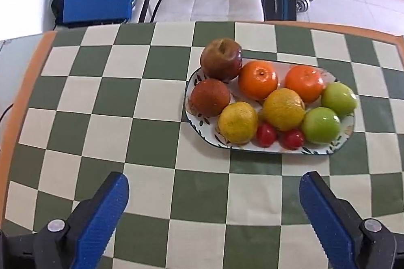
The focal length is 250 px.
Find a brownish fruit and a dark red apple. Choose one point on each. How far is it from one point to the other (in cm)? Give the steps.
Brownish fruit: at (210, 96), depth: about 35.2 cm
Dark red apple: at (221, 58), depth: about 35.5 cm
Offset across the image: about 5.8 cm
Depth offset = 35.5 - 35.2 = 0.3 cm
Straight-line distance = sqrt(offset across the image^2 + depth offset^2) = sqrt(5.8^2 + 0.3^2) = 5.8 cm
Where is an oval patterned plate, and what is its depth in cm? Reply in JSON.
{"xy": [344, 140], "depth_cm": 35.2}
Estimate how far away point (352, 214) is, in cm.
8.0
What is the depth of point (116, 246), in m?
0.307
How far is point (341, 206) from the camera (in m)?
0.085
